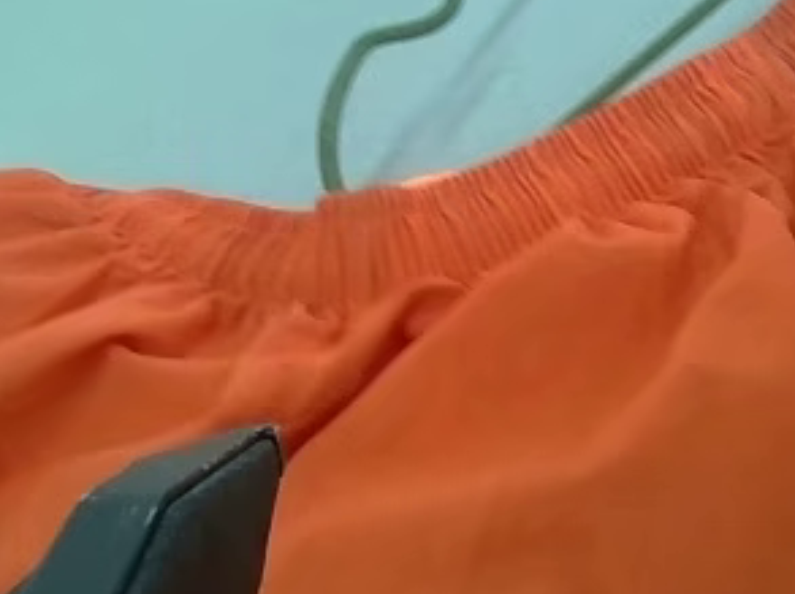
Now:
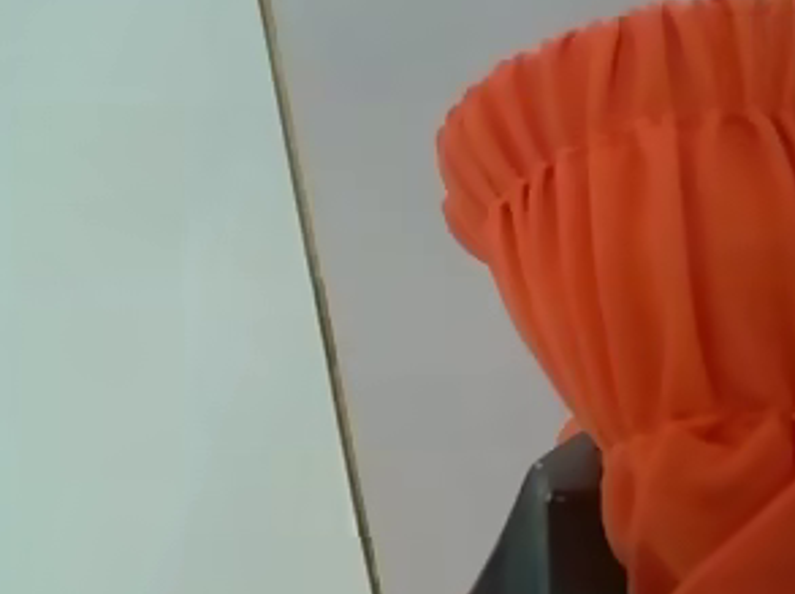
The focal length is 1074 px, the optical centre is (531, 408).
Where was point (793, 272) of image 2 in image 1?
moved
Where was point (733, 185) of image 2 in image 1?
moved
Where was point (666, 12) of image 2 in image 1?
moved
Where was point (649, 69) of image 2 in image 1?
moved
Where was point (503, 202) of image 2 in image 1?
moved
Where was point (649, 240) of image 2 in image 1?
moved
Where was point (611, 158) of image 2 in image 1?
moved
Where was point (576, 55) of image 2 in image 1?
moved
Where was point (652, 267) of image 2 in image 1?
moved
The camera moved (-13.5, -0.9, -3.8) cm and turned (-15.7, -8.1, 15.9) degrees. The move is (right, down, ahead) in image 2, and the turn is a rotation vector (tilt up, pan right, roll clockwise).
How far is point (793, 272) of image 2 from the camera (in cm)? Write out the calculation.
In image 1: it moved, so can't triangulate
Estimated depth ≈ 6.5 cm
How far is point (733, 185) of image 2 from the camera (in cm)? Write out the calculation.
In image 1: it moved, so can't triangulate
Estimated depth ≈ 6.5 cm
